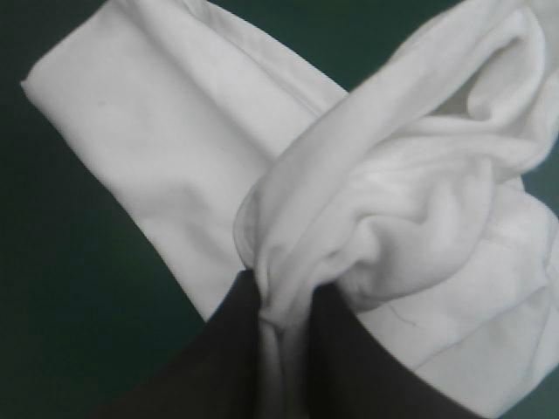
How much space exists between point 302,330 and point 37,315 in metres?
0.26

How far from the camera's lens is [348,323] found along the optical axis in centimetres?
9.0

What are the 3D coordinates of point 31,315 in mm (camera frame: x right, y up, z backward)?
(-172, -88, -303)

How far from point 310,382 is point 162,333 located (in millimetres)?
193

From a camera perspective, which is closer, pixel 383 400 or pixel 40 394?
pixel 383 400

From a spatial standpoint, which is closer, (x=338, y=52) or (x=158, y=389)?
(x=158, y=389)

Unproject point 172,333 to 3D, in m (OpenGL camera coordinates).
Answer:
(-0.066, -0.090, -0.269)

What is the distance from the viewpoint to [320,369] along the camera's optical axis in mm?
86

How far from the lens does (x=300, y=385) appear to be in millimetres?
112

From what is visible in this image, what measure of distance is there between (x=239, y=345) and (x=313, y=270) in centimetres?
3.5

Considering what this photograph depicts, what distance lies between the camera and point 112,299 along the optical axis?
11.30 inches

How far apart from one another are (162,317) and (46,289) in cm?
9.4

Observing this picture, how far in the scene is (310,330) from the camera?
100mm

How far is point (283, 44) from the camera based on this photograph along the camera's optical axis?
0.29 m

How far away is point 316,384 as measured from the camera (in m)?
0.09

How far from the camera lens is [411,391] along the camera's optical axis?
6.7 cm

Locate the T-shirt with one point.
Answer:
(384,202)

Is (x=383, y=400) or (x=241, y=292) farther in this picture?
(x=241, y=292)
